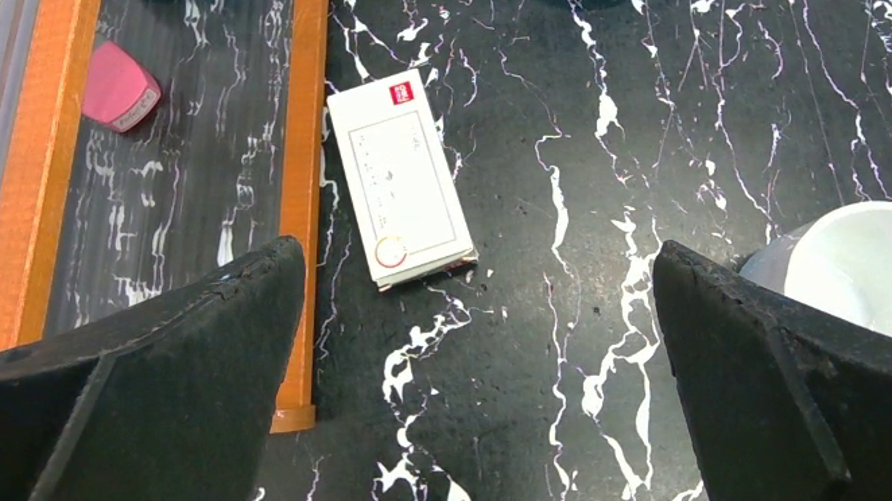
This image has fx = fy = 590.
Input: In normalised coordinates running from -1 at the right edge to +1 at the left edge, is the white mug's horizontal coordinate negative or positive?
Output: negative
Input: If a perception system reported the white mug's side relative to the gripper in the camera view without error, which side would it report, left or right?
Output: right
